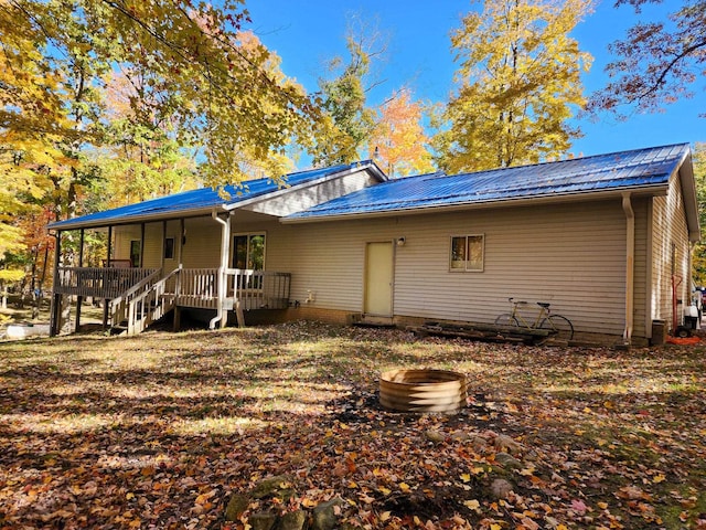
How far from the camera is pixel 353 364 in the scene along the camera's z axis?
7.06 metres

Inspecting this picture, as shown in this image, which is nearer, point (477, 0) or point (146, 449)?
point (146, 449)

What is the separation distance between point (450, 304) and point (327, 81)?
731 inches

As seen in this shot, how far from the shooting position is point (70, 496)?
3.25 metres

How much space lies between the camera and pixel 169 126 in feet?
24.0

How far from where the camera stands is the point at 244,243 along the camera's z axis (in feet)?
51.3

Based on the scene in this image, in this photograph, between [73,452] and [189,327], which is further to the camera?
[189,327]

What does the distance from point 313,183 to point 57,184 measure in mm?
12491

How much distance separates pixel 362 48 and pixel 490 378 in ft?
76.2

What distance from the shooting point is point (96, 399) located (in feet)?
18.0

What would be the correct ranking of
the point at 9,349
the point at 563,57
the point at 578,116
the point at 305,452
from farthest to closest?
1. the point at 563,57
2. the point at 578,116
3. the point at 9,349
4. the point at 305,452

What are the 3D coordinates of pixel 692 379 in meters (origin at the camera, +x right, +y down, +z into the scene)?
(4.63, 1.56, 6.05)

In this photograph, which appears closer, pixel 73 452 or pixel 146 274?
pixel 73 452

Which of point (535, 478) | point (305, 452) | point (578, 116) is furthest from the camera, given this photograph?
point (578, 116)

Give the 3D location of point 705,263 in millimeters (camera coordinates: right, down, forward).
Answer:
(18809, -88, 23625)

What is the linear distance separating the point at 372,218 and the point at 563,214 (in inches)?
190

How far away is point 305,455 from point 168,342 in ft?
23.1

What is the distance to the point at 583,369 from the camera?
22.0 feet

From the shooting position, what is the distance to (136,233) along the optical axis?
2022 centimetres

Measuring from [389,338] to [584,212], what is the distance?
4.75 meters

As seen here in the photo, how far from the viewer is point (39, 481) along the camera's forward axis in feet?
11.3

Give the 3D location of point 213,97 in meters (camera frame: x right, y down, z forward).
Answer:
(-2.05, -2.45, 6.50)

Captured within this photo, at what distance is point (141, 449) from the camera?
4000 mm
